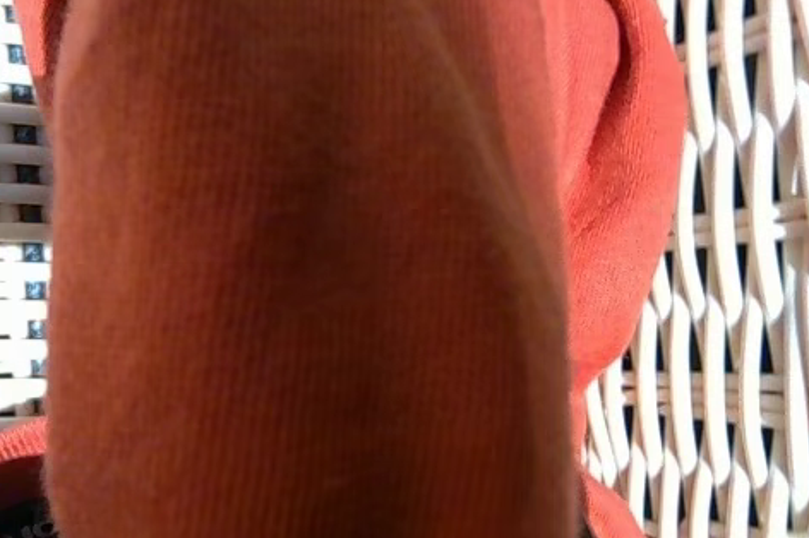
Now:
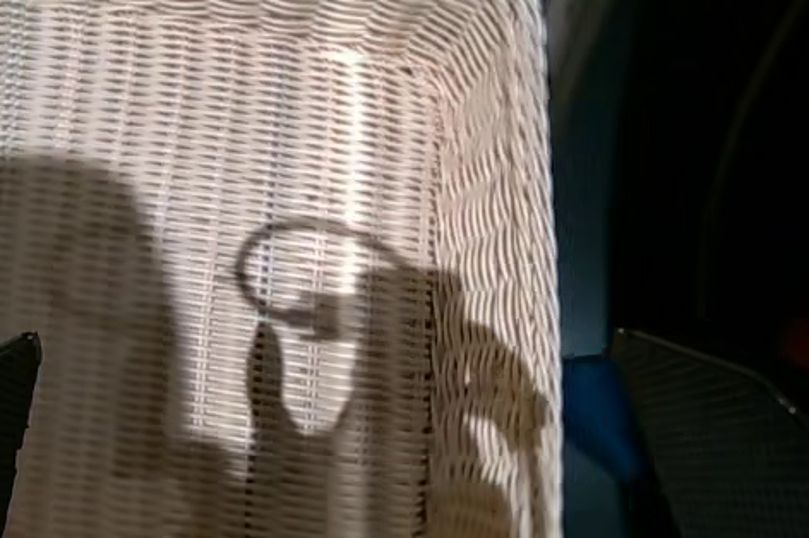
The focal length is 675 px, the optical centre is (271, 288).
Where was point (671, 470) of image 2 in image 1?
on the gripper
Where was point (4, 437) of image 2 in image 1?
on the gripper
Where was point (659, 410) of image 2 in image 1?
on the gripper
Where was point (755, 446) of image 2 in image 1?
on the gripper
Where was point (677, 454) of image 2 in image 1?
on the gripper
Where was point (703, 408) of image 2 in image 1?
on the gripper
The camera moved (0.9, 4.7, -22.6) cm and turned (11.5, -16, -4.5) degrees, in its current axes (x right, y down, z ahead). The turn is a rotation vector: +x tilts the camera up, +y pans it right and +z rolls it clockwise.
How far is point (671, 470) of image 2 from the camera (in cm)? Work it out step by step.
Same point in image 1: it moves with the camera, so can't triangulate
Estimated depth ~ 9.3 cm
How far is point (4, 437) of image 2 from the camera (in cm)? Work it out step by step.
Same point in image 1: it moves with the camera, so can't triangulate
Estimated depth ~ 9.3 cm
